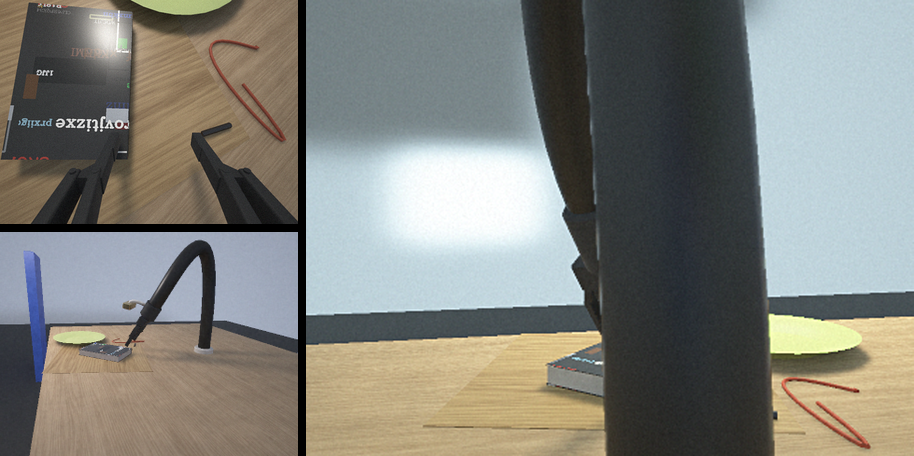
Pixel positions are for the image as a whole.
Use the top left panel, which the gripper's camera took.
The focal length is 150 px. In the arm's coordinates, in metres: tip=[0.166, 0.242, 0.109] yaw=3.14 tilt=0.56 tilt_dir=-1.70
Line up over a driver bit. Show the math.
Driver bit: pixel (216, 129)
Where the gripper would land: (151, 138)
Gap right in the picture ≈ 0.086 m
Gap up in the picture ≈ 0.012 m
Picture right, in the arm's axes = (cos(yaw), sin(yaw)) = (cos(3.14), sin(3.14)) = (-1.000, 0.002)
Picture up, in the arm's axes = (-sin(yaw), cos(yaw)) = (-0.002, -1.000)
Move = gap right × picture right + gap up × picture up = 0.086 × (-1.000, 0.002) + 0.012 × (-0.002, -1.000) = (-0.086, -0.012) m
Target = tip + move = (0.166, 0.242) + (-0.086, -0.012) = (0.080, 0.230) m
Length of the move = √((-0.086)² + (-0.012)²) = 0.087 m
Lined up before moving (within 0.02 m)? 0.087 ≥ 0.02, so no
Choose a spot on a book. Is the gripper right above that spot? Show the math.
Book: pixel (71, 84)
Where the gripper would land: (151, 138)
Gap right in the picture ≈ -0.096 m
Gap up in the picture ≈ 0.062 m
Picture right, in the arm's axes = (cos(yaw), sin(yaw)) = (cos(3.14), sin(3.14)) = (-1.000, 0.002)
Picture up, in the arm's axes = (-sin(yaw), cos(yaw)) = (-0.002, -1.000)
Move = gap right × picture right + gap up × picture up = -0.096 × (-1.000, 0.002) + 0.062 × (-0.002, -1.000) = (0.096, -0.062) m
Target = tip + move = (0.166, 0.242) + (0.096, -0.062) = (0.262, 0.180) m
Length of the move = √(0.096² + (-0.062)²) = 0.114 m
Lined up (within 0.02 m)? 0.114 ≥ 0.02, so no
